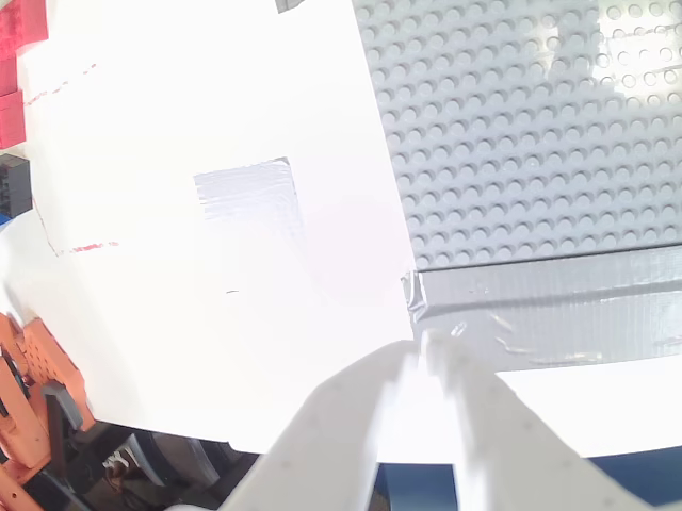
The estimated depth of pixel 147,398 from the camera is 32.8 centimetres.
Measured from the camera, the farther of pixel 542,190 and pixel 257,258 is pixel 257,258.
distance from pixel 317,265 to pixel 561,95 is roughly 12.1 centimetres
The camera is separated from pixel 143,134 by 25.3 centimetres.
